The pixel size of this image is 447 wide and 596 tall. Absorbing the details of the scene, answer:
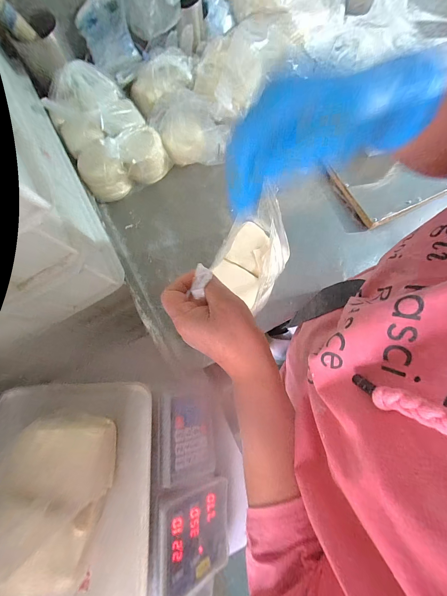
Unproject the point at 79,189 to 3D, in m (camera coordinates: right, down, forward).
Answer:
(-0.272, -0.205, 0.482)

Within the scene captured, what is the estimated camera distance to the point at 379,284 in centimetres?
22.7

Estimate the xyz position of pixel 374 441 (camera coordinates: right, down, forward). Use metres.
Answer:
(0.085, 0.081, 0.144)

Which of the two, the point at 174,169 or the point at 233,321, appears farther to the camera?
the point at 174,169

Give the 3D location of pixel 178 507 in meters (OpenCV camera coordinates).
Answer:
(-0.068, 0.312, 0.380)

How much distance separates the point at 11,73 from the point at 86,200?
340 mm

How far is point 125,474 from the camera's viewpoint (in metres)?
0.37

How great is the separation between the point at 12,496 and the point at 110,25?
904 mm

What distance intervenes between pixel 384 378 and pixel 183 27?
80.7 cm

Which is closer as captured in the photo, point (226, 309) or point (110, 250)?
point (226, 309)

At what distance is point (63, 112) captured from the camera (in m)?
0.52

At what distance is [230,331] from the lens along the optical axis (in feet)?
0.71

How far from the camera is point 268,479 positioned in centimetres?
21.1

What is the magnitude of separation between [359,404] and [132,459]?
13.79 inches

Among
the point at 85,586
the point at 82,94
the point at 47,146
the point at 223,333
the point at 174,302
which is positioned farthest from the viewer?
the point at 82,94

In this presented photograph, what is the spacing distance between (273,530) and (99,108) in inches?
27.55

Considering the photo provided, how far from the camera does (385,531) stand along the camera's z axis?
4.80 inches

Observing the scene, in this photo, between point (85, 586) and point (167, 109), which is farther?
point (167, 109)

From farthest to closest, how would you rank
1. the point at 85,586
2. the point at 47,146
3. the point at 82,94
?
1. the point at 82,94
2. the point at 47,146
3. the point at 85,586

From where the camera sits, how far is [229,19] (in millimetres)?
659

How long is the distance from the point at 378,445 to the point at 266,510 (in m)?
0.12

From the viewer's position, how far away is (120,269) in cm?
45.1

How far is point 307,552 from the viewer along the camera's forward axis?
18.4 cm
